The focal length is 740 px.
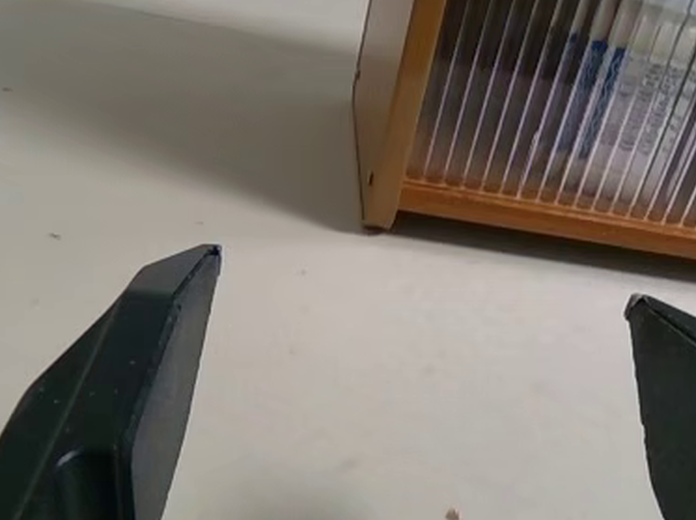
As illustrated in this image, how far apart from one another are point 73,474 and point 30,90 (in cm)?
27.4

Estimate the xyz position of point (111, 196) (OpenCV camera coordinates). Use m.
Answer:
(-0.076, -0.021, 0.240)

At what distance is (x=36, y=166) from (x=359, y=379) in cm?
13.9

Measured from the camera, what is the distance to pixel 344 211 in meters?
0.261

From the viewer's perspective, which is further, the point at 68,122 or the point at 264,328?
the point at 68,122

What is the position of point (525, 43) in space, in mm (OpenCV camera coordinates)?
(56, -69, 229)

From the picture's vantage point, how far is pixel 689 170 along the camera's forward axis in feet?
0.815

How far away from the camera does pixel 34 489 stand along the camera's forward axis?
0.209 feet

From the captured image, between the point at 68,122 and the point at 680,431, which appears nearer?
the point at 680,431

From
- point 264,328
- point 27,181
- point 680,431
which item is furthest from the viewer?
point 27,181

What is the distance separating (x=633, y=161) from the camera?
0.247m

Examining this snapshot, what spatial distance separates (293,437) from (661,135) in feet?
0.539

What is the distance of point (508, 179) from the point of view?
25.3cm

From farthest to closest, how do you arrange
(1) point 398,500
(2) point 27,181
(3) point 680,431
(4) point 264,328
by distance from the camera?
(2) point 27,181, (4) point 264,328, (1) point 398,500, (3) point 680,431

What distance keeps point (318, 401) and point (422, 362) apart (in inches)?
1.29

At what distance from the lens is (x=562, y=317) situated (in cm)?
22.2

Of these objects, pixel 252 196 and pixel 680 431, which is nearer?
pixel 680 431

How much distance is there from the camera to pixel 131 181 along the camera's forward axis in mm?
251

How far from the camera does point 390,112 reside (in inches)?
9.31

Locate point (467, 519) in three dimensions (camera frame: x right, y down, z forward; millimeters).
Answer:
(24, 52, 148)

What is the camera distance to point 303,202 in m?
0.260

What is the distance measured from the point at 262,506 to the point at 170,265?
68 millimetres

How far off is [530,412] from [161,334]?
123mm
